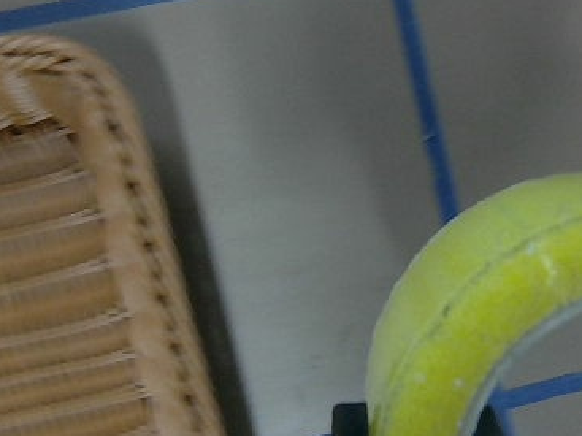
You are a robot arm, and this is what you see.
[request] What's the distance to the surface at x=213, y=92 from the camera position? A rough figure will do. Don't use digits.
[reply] Thirty-six centimetres.
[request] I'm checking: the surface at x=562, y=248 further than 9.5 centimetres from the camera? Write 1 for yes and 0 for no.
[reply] 1
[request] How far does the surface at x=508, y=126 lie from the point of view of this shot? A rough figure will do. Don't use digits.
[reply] Thirty-six centimetres.
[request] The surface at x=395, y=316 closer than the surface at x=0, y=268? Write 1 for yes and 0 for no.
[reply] 1
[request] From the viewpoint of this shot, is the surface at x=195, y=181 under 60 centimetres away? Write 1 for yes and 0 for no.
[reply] 1
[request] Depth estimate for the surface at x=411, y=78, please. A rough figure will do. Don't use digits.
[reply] Thirty-six centimetres.
